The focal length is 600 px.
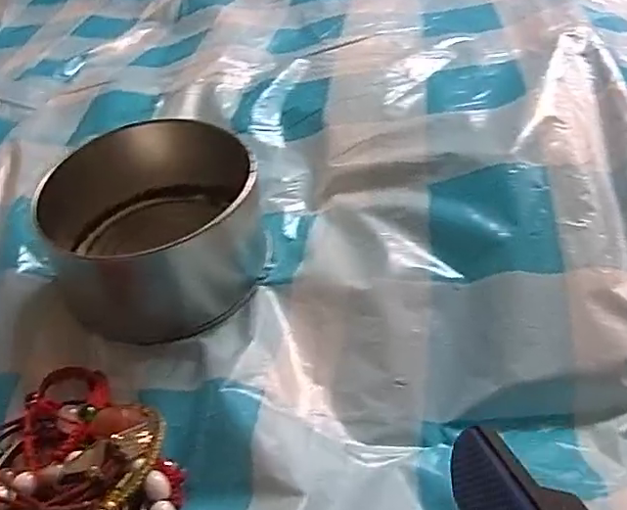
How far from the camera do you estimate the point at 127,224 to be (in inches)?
9.32

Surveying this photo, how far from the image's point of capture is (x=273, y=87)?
308 millimetres

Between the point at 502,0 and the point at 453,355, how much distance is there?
225 mm

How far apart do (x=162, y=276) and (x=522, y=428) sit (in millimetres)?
127

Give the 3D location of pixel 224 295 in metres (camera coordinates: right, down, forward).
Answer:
(-0.032, 0.014, 0.212)

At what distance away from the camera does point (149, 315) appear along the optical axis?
0.672 feet

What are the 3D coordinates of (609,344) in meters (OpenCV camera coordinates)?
(0.102, 0.029, 0.185)

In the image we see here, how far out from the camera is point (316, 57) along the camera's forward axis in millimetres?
314

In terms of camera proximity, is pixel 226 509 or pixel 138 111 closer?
pixel 226 509

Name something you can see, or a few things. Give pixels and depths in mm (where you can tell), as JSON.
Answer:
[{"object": "tin", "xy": [148, 239]}, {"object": "blue-and-white checked plastic sheet", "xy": [544, 239], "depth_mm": 210}]

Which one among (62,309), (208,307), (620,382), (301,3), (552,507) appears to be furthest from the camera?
(301,3)

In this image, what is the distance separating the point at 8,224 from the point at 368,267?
171 millimetres

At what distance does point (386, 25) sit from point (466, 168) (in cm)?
12.9

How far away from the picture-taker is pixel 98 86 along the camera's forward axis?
32.9cm

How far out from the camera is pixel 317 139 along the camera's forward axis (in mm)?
277

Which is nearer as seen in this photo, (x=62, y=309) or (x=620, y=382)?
(x=620, y=382)

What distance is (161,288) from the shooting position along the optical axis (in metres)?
0.20

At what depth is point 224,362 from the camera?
0.20 m
